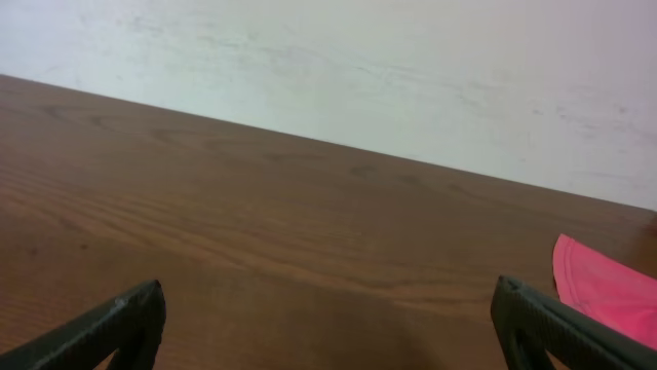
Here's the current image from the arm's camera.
closest between the point at (x=488, y=260) and the point at (x=613, y=211) - The point at (x=488, y=260)
closest to lens, the point at (x=299, y=19) or the point at (x=92, y=350) - The point at (x=92, y=350)
distance from camera to the point at (x=585, y=109) - 532 mm
